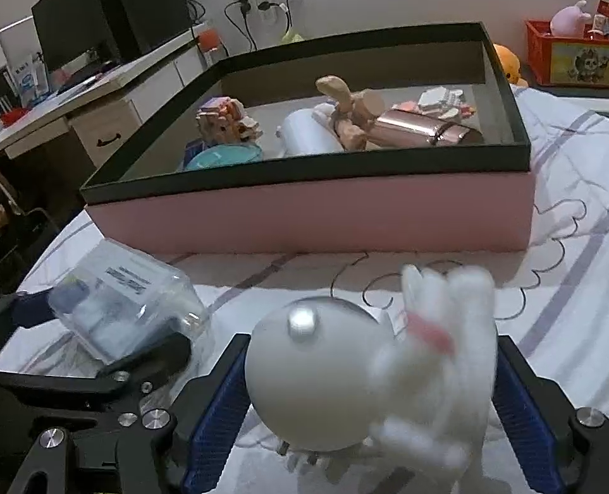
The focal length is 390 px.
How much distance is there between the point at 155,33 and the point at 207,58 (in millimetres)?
222

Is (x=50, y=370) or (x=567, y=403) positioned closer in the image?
(x=567, y=403)

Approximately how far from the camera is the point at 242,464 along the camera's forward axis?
136 mm

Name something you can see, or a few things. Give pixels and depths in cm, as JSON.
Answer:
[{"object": "rose-gold cylinder", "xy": [419, 127], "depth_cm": 18.7}, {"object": "white cylinder", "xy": [305, 135], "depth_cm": 20.0}, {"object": "pink box", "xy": [313, 213], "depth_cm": 19.0}]

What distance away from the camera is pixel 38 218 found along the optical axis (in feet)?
4.997

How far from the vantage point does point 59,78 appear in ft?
5.106

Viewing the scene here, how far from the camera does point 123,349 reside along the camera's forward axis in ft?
0.522

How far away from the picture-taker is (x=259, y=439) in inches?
5.62

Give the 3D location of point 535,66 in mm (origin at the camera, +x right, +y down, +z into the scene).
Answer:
(677, -556, 936)

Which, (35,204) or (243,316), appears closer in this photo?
(243,316)

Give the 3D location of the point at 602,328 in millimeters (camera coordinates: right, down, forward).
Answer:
(119, 34, 122)

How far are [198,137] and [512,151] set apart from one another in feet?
0.980

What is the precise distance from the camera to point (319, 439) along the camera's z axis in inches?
3.53

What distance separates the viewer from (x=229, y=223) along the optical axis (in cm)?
21.3

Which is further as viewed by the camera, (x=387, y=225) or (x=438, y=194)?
(x=387, y=225)

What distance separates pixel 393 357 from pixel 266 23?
1.382m

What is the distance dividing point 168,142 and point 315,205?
20.2 centimetres

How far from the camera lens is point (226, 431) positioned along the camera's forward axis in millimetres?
88
